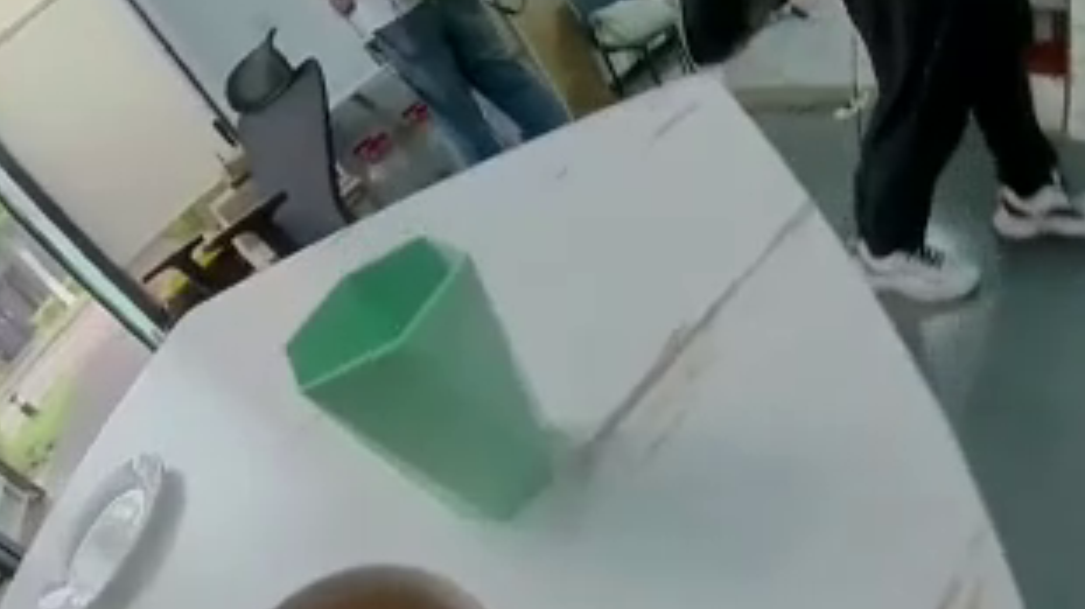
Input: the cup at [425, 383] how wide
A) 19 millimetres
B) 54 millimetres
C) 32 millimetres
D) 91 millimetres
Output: B)
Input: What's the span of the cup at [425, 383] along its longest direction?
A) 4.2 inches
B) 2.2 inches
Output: A)
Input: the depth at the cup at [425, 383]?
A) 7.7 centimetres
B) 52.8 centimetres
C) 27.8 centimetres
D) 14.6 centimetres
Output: D)
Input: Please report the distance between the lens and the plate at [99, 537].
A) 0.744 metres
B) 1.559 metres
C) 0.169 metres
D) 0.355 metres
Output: D)
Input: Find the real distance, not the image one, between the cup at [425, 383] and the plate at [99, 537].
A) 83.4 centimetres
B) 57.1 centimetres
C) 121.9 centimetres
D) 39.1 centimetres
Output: D)
